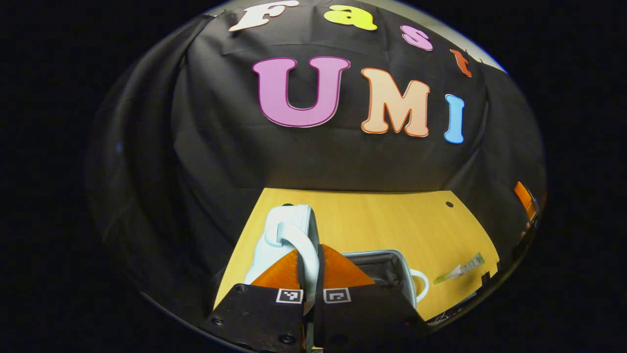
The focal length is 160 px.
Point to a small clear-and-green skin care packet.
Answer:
[461, 269]

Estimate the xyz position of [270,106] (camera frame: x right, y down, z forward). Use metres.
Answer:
(-0.143, -0.281, 0.463)

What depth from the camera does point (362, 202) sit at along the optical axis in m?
0.654

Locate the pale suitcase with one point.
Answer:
(289, 230)

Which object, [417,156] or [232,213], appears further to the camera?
[232,213]

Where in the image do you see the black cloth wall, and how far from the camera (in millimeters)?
(205, 147), 539 millimeters

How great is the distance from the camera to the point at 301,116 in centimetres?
48.6

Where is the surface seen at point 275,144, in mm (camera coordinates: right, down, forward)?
(-140, -149, 559)

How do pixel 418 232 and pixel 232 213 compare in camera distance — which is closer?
pixel 418 232

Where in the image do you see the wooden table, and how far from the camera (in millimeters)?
(392, 220), 553 millimeters

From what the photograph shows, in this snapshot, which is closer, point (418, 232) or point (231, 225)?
point (418, 232)

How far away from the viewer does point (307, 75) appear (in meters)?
0.399

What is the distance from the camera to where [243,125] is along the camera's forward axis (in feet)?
1.655

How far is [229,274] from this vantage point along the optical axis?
0.321 m

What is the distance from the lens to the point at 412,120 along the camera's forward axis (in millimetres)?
498

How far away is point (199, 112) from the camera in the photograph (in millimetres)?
444

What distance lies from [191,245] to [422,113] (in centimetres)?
130.7

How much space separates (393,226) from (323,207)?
0.971ft

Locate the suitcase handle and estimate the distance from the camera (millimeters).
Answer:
[301, 245], 119 millimeters

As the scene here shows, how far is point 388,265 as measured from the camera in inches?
13.77

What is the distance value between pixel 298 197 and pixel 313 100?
44.0 centimetres

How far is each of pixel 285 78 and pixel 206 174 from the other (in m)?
0.579
